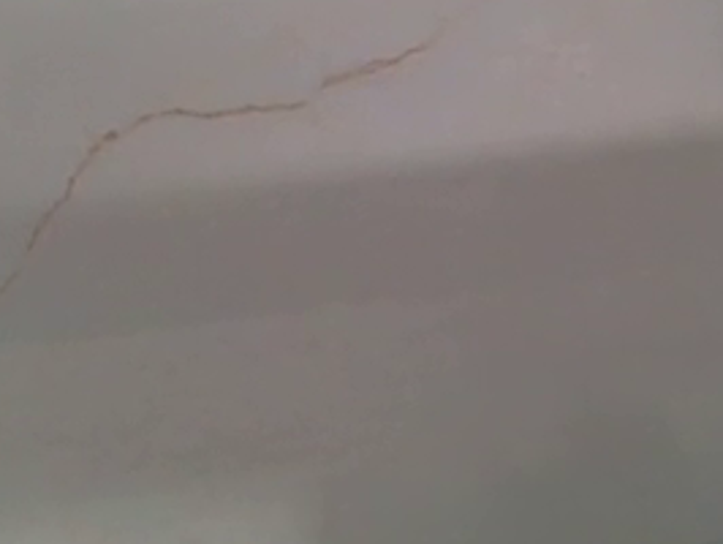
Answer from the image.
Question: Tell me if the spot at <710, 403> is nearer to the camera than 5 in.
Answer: No.

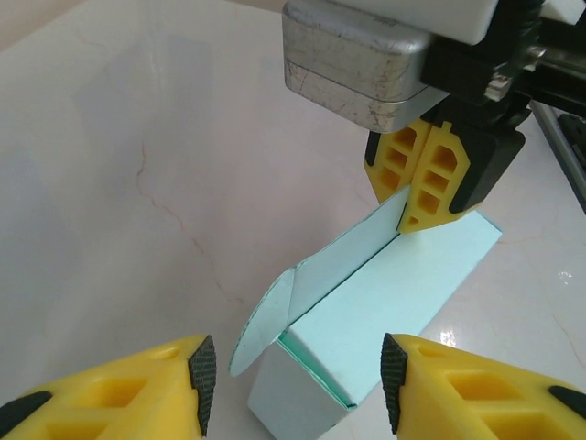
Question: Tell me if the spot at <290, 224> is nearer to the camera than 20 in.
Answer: Yes.

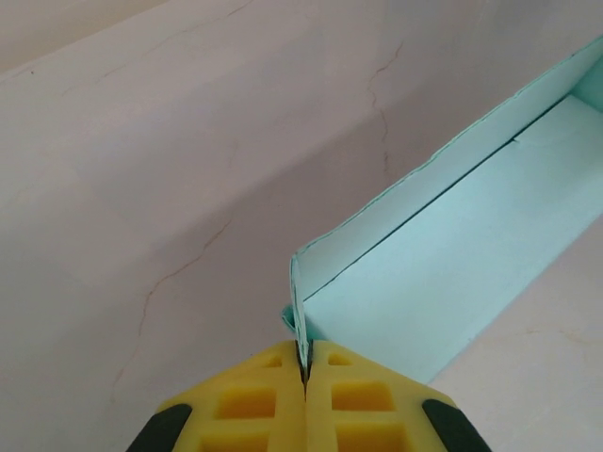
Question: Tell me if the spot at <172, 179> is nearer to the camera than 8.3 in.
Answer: No.

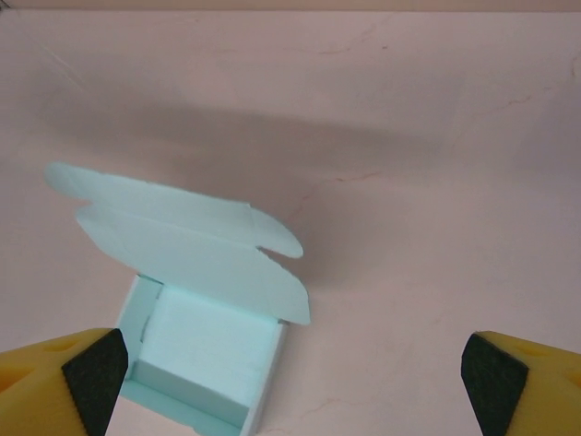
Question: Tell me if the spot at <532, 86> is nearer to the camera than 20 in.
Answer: Yes.

